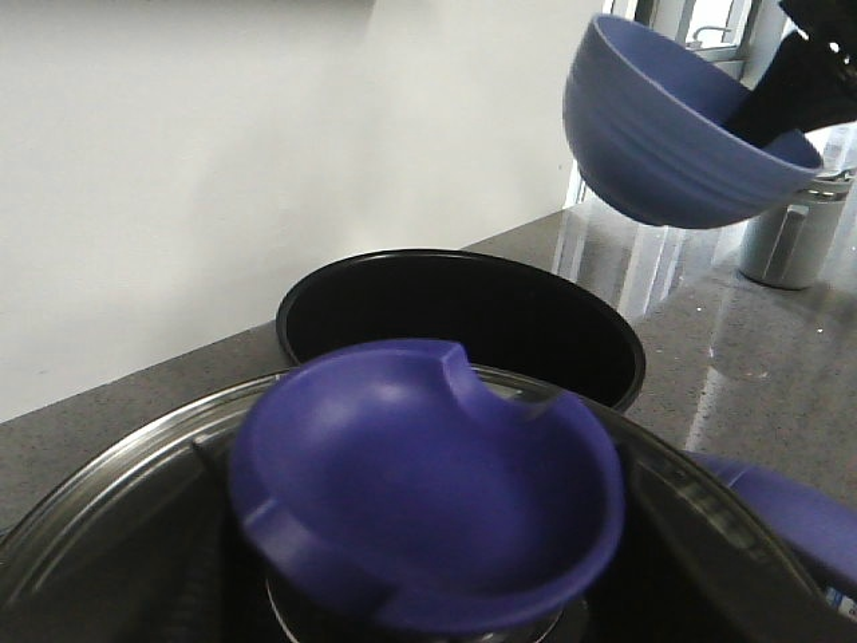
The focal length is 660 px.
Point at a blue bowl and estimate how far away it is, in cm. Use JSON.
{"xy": [647, 106], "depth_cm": 31.7}
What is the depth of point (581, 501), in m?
0.105
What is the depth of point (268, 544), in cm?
9.1
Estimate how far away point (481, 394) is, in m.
0.127
